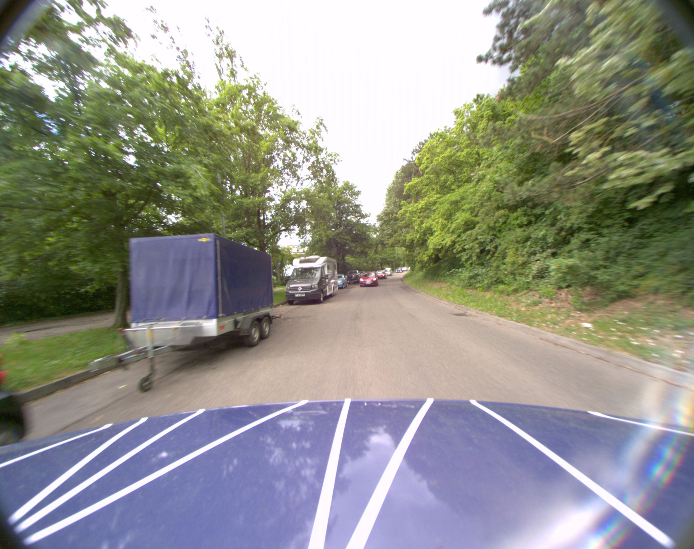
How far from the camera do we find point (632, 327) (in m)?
4.58

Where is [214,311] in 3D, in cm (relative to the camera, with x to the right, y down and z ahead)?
(-241, 62, 437)

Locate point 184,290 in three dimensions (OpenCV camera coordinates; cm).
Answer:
(-294, 23, 436)

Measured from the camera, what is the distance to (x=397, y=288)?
75.4 ft

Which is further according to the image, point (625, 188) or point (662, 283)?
point (662, 283)

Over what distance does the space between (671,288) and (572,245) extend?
284 centimetres

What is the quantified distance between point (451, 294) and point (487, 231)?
3618mm

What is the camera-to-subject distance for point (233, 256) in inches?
205

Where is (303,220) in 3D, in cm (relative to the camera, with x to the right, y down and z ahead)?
(-307, -386, 1657)

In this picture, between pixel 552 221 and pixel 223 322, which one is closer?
pixel 223 322

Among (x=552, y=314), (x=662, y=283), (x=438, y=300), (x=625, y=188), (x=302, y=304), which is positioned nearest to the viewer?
(x=625, y=188)

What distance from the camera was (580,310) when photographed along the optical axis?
558 centimetres

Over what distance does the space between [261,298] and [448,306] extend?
26.1 ft

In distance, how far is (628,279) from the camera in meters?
5.57

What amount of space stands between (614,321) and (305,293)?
446 inches

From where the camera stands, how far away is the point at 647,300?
201 inches

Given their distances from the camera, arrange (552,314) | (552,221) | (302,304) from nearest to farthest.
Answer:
(552,314), (552,221), (302,304)

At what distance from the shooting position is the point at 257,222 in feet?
63.5

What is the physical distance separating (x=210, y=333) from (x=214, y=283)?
1.25 metres

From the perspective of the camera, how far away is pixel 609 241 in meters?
6.39

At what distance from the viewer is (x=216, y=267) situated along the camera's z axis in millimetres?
4556

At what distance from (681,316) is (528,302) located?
3383mm

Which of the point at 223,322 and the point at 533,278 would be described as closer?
the point at 223,322
